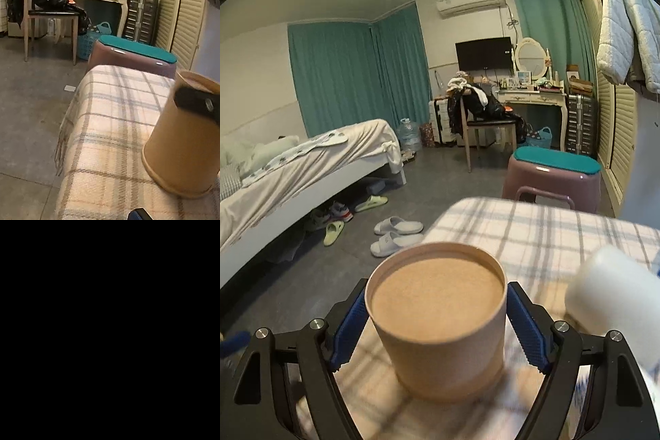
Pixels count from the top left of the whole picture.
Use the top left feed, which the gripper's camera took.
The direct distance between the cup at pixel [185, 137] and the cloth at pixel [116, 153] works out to 7.2 cm.
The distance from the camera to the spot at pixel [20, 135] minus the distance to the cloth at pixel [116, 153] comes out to 73.1 cm.
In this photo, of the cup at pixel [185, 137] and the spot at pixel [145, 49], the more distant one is the spot at pixel [145, 49].
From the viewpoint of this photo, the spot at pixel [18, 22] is 164.9 cm away.
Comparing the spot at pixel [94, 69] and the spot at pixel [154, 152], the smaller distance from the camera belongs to the spot at pixel [154, 152].
